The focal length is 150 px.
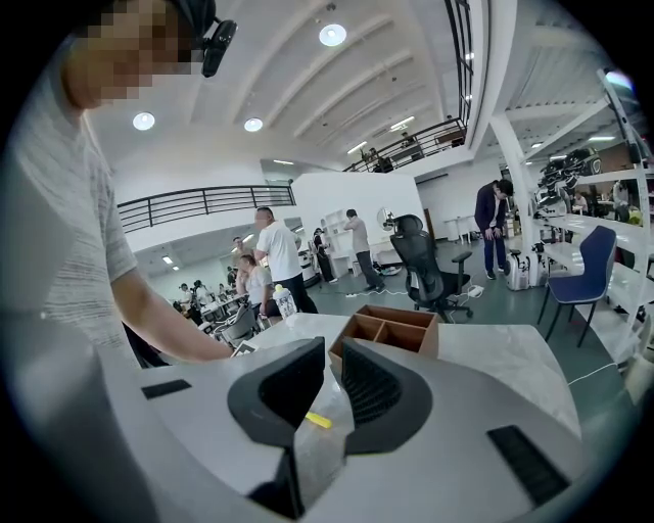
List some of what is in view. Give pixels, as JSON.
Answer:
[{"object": "screwdriver", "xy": [320, 420]}]

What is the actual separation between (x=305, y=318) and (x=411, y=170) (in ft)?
16.77

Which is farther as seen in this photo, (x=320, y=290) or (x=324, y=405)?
(x=320, y=290)

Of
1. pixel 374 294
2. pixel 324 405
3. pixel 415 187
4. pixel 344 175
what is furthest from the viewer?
pixel 344 175

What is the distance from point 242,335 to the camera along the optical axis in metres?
1.31

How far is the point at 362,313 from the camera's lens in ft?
1.32

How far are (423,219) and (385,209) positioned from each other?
0.93 meters

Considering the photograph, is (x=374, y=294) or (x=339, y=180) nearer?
(x=374, y=294)

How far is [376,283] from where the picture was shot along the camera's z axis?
301.2 cm

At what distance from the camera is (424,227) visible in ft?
10.48

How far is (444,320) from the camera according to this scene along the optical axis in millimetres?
1298

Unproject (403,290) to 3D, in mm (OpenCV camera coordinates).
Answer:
(1236, 480, 2463)

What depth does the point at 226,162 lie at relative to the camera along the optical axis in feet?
12.44

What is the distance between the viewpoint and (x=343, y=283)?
3840 mm

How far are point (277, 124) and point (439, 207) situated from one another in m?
6.78

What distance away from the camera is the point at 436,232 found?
4.79m

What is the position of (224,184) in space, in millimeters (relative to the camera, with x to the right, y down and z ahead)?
(-3142, -2316, 3767)

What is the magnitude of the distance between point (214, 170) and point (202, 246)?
237.9 centimetres
